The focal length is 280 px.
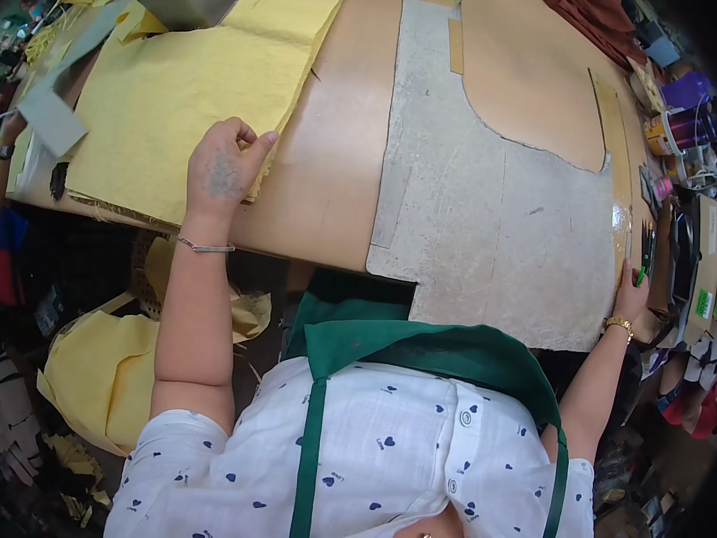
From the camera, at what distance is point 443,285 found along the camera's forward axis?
30.5 centimetres

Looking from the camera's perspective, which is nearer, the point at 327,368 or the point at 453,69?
the point at 327,368

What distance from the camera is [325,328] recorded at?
0.223 m

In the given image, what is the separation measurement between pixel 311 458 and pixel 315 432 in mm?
18

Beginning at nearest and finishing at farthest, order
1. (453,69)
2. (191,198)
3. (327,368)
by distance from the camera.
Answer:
(327,368) → (191,198) → (453,69)

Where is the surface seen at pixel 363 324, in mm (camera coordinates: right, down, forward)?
(4, 42, 211)

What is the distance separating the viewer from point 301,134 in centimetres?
29.4

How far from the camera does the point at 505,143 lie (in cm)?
29.1

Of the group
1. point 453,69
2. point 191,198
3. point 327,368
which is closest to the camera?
point 327,368

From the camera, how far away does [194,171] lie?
0.208m

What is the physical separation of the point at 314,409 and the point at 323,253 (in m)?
0.179

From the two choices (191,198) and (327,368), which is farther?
(191,198)

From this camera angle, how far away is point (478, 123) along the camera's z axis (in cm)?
28.7

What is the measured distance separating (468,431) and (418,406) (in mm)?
43

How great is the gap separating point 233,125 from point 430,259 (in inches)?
9.87

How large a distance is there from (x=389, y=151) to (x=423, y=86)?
10.7 centimetres

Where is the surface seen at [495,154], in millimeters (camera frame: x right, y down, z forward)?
(173, -142, 293)

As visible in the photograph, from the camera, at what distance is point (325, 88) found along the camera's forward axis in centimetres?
28.8

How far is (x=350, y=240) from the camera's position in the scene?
302 mm

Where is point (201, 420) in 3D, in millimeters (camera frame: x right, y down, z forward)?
(-126, 125, 174)

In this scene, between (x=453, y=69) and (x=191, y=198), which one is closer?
(x=191, y=198)

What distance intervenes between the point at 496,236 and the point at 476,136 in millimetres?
124

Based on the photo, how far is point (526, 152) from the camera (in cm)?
29.1
